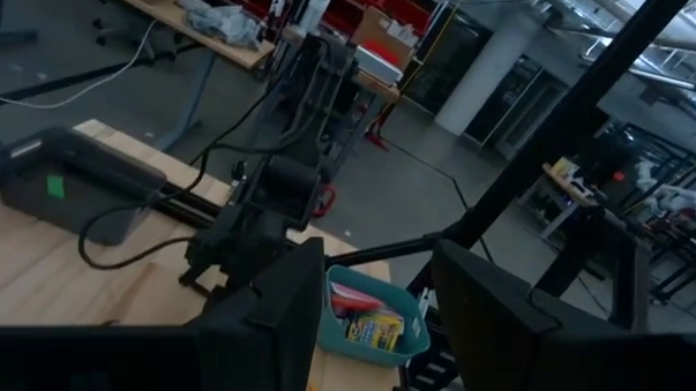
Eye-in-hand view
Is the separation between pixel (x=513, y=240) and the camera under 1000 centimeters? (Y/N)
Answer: Y.
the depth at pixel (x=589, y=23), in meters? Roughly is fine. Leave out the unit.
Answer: 4.87
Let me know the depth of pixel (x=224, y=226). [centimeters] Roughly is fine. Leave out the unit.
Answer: 72
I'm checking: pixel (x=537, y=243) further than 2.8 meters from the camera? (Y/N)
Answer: Y.
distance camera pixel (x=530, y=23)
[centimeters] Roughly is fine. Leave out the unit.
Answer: 521
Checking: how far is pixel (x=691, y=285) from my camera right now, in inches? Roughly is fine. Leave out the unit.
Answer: 174
